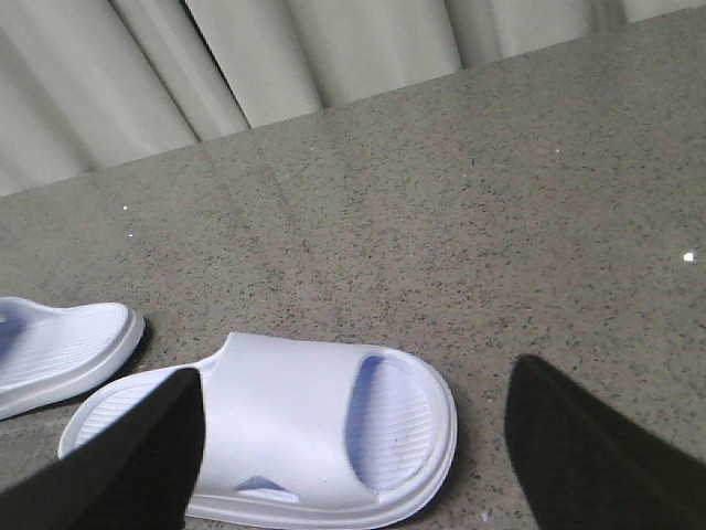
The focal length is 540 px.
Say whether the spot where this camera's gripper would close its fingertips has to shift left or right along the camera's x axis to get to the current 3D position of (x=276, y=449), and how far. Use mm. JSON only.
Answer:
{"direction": "left", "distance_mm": 38}

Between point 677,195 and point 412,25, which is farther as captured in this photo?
point 412,25

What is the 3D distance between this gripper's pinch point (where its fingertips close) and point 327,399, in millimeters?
153

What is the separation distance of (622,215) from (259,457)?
0.267m

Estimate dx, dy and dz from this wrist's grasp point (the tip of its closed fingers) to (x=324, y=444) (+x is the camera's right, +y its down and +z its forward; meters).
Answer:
(-0.016, 0.056, 0.131)

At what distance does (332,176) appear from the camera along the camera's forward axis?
515 mm

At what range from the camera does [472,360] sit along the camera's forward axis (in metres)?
0.306

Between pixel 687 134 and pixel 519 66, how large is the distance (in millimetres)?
207

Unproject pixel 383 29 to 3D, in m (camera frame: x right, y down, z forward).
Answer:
(0.028, -0.238, 0.576)

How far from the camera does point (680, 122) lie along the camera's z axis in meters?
0.404

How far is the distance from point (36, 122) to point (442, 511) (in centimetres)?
69.8

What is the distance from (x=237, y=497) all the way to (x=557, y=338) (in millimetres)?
186

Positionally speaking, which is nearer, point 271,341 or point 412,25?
point 271,341

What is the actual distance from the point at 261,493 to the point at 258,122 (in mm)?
493

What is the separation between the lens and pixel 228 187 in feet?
1.866

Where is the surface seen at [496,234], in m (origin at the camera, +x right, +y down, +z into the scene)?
(0.097, -0.013, 0.377)

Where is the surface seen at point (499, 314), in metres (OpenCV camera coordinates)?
(0.085, 0.036, 0.325)

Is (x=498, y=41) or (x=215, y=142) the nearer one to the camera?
(x=498, y=41)

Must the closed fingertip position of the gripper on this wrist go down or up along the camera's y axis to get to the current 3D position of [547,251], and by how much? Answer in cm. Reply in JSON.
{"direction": "up", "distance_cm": 3.3}

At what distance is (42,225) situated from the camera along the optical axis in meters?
0.653

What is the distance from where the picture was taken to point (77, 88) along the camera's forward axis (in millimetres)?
674

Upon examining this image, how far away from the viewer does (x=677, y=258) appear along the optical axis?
312 millimetres

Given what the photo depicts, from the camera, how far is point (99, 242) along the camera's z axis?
1.871 ft

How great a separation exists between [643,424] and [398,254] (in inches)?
7.66

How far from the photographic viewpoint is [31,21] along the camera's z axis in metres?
0.624

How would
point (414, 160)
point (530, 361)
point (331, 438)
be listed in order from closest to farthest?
1. point (530, 361)
2. point (331, 438)
3. point (414, 160)

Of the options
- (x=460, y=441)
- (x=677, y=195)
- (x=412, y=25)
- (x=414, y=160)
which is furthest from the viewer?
(x=412, y=25)
